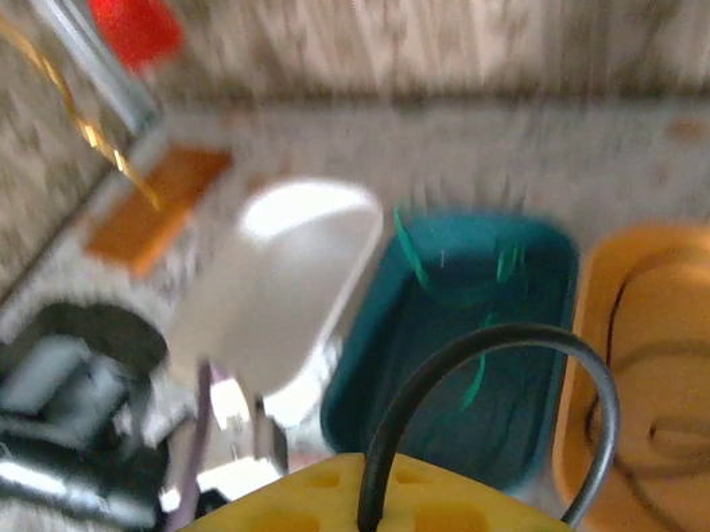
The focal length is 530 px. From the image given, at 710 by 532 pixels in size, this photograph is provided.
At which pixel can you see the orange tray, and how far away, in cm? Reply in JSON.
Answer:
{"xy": [706, 348], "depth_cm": 39.6}

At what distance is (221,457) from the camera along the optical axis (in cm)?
30.8

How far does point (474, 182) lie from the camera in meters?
0.579

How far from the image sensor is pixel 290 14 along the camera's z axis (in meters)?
0.674

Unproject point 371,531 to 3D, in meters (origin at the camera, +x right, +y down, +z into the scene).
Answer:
(0.002, 0.034, 0.066)

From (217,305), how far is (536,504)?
0.347 m

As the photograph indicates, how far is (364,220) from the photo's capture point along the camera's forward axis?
54.9 centimetres

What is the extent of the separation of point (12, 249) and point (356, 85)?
55.9 centimetres

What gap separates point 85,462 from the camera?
11.32 inches

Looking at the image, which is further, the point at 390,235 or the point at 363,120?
the point at 363,120

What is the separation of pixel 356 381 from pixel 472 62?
41.7cm

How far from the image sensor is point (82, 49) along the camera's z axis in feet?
2.709

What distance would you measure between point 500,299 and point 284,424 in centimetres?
22.5

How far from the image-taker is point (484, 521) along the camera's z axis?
0.068 m

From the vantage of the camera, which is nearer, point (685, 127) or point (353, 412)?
point (353, 412)

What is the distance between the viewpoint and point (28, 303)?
69.4 centimetres

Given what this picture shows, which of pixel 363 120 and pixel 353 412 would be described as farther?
pixel 363 120

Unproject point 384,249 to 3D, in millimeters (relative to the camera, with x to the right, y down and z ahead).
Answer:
(27, -14, 478)
